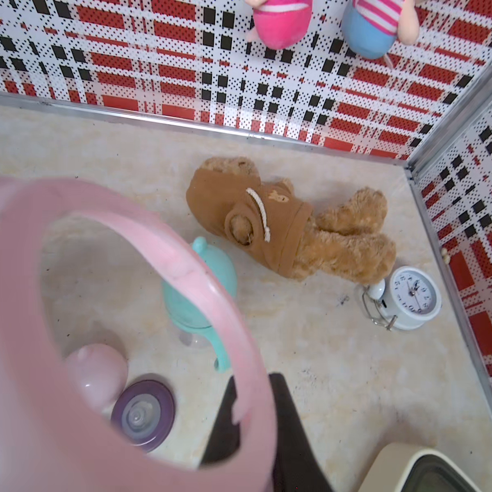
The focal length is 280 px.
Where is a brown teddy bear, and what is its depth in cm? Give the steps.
Position in the image: (253, 212)
Opposite edges: (186, 198), (395, 249)
Span in the image = √((395 - 186)² + (249 - 198)²) = 215 px
Real span ≈ 29.9 cm
Depth = focal length × real span / span in the image = 280 × 29.9 / 215 = 38.9 cm
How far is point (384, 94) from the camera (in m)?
0.55
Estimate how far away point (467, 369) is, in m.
0.43
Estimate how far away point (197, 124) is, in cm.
59.8
